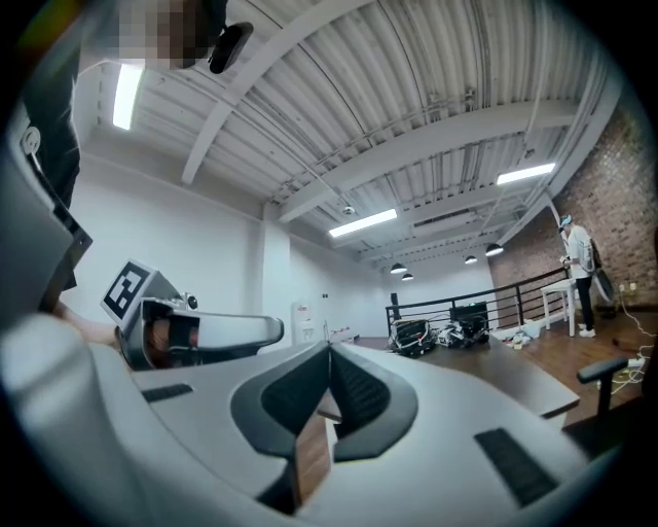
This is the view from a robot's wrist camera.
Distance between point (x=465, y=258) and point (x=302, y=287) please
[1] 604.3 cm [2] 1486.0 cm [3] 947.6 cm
[1] 604.3 cm
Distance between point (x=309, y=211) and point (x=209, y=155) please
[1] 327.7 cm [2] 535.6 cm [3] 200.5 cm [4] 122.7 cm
[3] 200.5 cm
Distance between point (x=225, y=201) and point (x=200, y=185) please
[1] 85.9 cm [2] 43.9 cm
[2] 43.9 cm
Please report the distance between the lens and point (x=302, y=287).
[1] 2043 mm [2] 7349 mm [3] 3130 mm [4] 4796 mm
[3] 3130 mm
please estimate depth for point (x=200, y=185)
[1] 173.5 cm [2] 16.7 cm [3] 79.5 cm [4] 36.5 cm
[1] 173.5 cm
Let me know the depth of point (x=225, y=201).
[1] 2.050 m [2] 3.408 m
[1] 2.050 m
